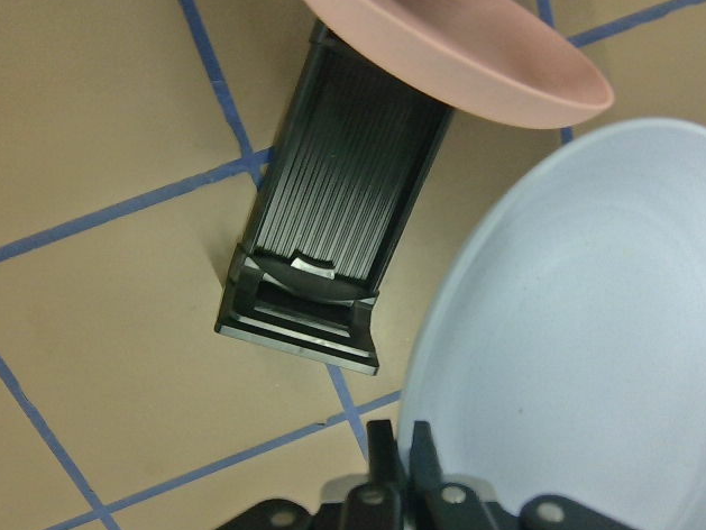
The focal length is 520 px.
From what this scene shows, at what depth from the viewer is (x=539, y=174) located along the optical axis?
0.16 meters

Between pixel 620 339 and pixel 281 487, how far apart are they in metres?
0.38

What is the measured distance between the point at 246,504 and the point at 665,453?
14.95 inches

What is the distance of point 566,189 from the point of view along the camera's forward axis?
0.17m

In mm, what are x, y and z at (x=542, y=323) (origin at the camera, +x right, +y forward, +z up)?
(66, 181, -21)

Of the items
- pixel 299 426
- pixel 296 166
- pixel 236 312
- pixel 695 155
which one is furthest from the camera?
pixel 299 426

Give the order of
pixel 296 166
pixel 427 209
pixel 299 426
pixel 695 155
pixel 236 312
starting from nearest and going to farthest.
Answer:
1. pixel 695 155
2. pixel 236 312
3. pixel 296 166
4. pixel 427 209
5. pixel 299 426

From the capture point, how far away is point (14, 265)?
37.8 cm

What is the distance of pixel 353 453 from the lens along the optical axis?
0.48 m

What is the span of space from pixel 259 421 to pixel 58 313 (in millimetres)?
182

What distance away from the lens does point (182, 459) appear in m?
0.45

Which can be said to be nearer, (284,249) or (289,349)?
(289,349)

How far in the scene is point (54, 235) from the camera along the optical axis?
0.38 metres

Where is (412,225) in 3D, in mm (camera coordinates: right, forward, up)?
(48, 416, 32)

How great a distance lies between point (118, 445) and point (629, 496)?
0.39 meters

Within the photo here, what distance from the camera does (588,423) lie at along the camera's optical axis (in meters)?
0.19

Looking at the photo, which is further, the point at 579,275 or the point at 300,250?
the point at 300,250

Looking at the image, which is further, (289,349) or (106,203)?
(106,203)

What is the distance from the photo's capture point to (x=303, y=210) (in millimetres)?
381

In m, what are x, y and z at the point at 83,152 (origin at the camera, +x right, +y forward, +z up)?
(-0.186, 0.361, 0.078)

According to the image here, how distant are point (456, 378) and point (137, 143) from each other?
294 mm

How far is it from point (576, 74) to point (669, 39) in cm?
16.8

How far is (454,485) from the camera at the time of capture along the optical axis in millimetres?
118
